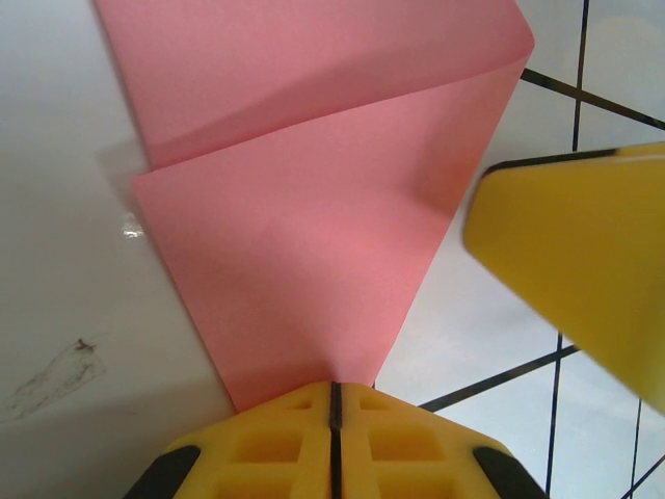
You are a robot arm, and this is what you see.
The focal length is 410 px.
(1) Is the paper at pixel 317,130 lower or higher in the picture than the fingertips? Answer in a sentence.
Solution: The paper at pixel 317,130 is higher in the picture.
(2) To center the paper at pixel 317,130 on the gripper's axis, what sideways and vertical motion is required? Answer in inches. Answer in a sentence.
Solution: Aligning the claw with the paper at pixel 317,130 in the end effector's frame takes 0.2 inches left and 2.2 inches up.
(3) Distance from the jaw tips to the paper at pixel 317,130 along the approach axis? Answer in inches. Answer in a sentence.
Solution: Measured along the approach axis, the fingertips are short of the paper at pixel 317,130 by 0.8 inches.
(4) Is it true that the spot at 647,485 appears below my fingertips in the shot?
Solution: Yes.
